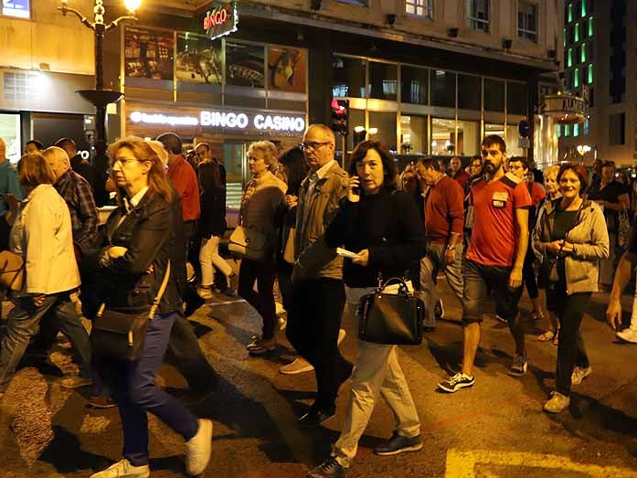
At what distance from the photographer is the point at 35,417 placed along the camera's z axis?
4.94 metres

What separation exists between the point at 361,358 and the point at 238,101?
61.3 ft

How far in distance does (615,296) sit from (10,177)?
5843 mm

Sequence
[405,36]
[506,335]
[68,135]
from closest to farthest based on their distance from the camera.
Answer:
1. [506,335]
2. [68,135]
3. [405,36]

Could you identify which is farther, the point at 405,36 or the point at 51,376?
the point at 405,36

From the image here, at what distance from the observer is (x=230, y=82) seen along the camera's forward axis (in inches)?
841

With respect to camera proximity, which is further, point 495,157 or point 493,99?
point 493,99

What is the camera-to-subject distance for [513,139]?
1163 inches

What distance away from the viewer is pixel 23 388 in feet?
18.3

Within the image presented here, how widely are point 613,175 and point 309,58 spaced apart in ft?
48.5

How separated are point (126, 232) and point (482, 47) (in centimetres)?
2553

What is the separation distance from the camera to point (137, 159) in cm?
370

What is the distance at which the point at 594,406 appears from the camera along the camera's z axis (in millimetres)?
4929

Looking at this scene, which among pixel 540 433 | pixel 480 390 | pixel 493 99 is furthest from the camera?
pixel 493 99

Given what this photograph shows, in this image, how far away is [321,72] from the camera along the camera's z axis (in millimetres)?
22892

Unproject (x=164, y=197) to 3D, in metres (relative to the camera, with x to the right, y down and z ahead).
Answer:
(-0.85, -0.23, 3.72)

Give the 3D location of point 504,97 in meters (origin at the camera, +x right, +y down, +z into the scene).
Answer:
(8.32, -6.32, 28.70)

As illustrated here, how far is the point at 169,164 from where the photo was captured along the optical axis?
777 centimetres

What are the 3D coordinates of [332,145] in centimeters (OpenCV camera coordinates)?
(10, -64, 449)

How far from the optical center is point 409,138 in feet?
84.5

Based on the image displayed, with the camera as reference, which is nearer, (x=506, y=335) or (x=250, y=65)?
(x=506, y=335)

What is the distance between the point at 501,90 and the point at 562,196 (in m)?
24.9

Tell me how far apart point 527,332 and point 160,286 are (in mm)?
4786
